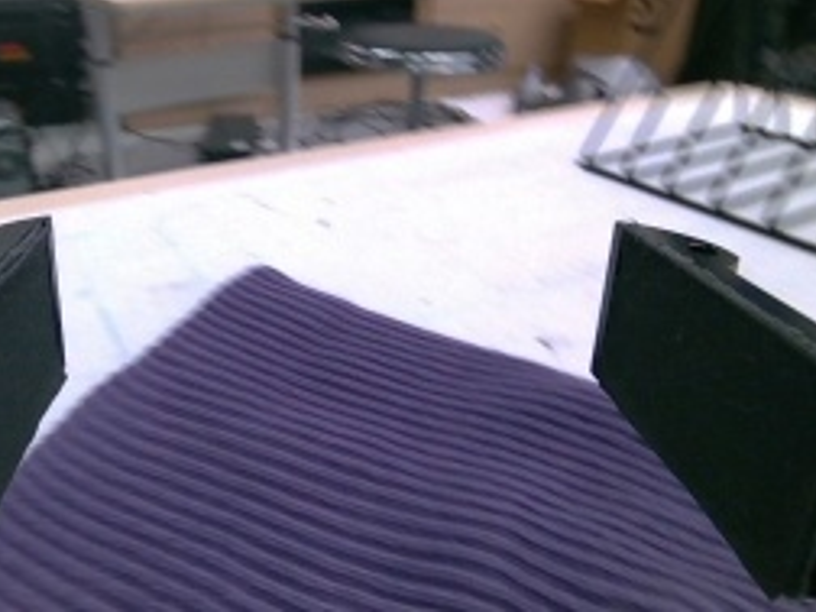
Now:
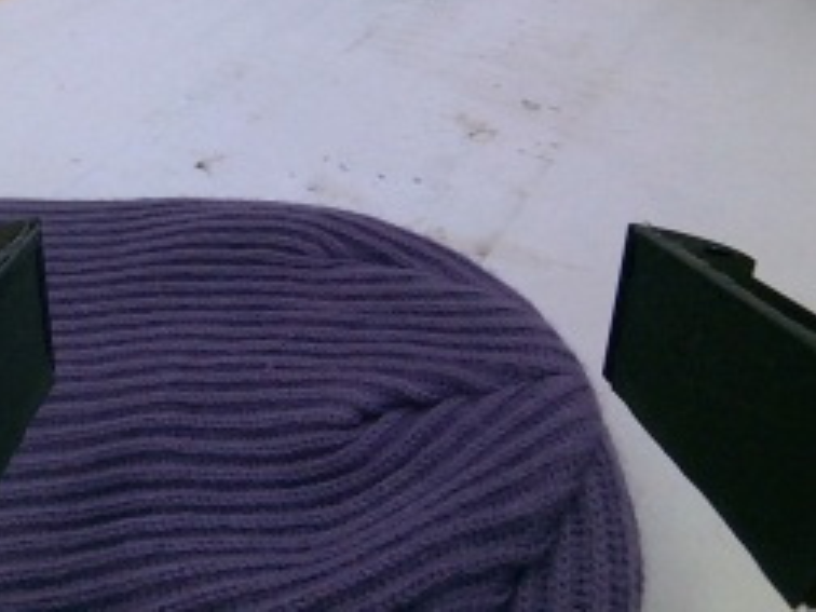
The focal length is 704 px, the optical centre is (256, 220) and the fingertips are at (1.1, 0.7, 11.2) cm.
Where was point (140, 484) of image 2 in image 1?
[469, 589]
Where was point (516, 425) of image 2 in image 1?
out of view
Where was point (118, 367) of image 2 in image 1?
[459, 482]
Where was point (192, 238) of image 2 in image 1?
[544, 398]
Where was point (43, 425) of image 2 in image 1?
[387, 503]
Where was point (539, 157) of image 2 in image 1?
out of view
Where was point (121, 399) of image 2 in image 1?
[462, 510]
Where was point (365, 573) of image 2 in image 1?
out of view
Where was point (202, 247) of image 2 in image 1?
[552, 409]
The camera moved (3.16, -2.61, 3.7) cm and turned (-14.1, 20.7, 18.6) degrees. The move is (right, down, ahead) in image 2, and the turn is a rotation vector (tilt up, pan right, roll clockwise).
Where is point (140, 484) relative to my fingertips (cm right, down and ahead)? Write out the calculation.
Same point in image 1: (469, 589)
Lens distortion: small
Without the rotation = (469, 589) rotated by (14.1, -20.7, -18.6) degrees = (271, 341)
Shift in y = 341 - 484 = -143 px
Pixels from centre = 341 - 220 = 121 px
Depth = (focal length * move down - pixels from centre * move ahead) / shift = (704 * (-2.61) - 121 * 3.7) / (-143) = (-1837.44 - 447.7) / (-143) = -2285.14 / (-143) = 16.0 cm
Right of the camera = (x - centre x) * depth / focal length = (140 - 256) * 16.0 / 704 = -2.6 cm
Down from the camera = (y - centre y) * depth / focal length = (484 - 220) * 16.0 / 704 = 6.0 cm
Offset = (right, down, depth) - fingertips = (-2.6, 6.0, 16.0) - (1.1, 0.7, 11.2) = (-3.7, 5.3, 4.8) cm
If I closed now, would that point be between the fingertips? no
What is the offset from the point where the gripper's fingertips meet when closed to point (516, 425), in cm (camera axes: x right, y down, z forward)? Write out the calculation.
Same point in image 1: out of view, so can't triangulate
Depth by eye: about 16.1 cm
Right of the camera = (x - centre x) * depth / focal length = (516 - 256) * 16.1 / 704 = 5.9 cm
Down from the camera = (y - centre y) * depth / focal length = (425 - 220) * 16.1 / 704 = 4.7 cm
Offset = (right, down, depth) - fingertips = (5.9, 4.7, 16.1) - (1.1, 0.7, 11.2) = (4.8, 4.0, 4.9) cm
If I closed now, would that point be between the fingertips? no
